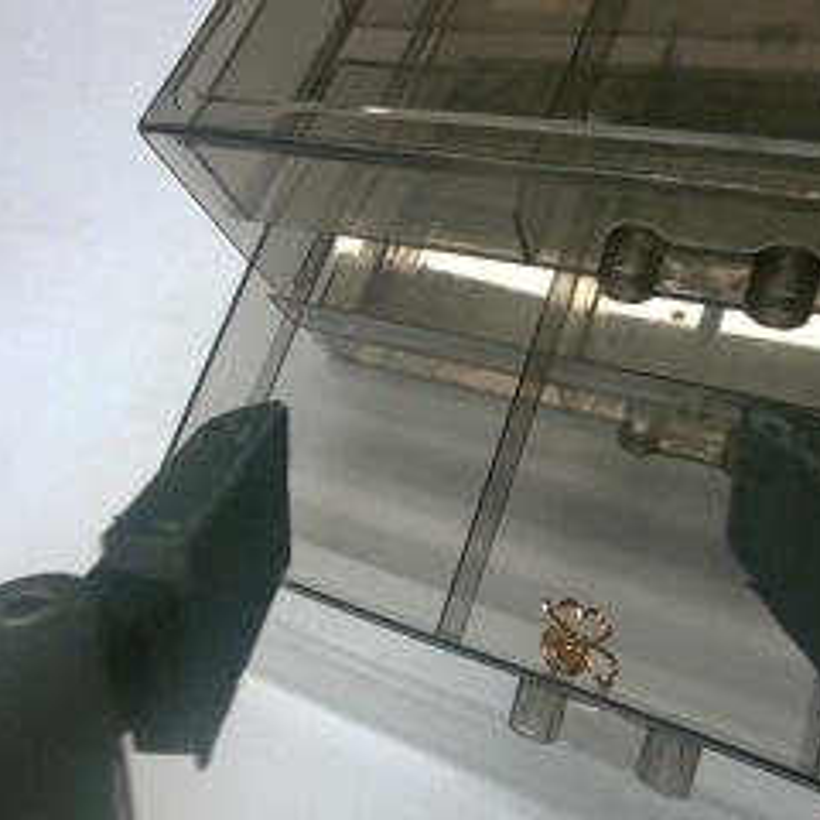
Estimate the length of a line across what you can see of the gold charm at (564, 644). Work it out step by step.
Actual span ≈ 1.5 cm
Opposite edges: (541, 644), (599, 644)
Span in the image = 599 - 541 = 58 px
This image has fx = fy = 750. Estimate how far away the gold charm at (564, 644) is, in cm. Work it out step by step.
Depth = focal length · actual span / span in the image = 750 · 1.5 / 58 = 19.4 cm
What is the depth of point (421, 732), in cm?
19.0
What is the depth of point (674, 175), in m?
0.116
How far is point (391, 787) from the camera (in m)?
0.187
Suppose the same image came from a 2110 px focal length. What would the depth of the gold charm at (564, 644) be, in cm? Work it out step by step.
Depth = focal length · actual span / span in the image = 2110 · 1.5 / 58 = 54.6 cm
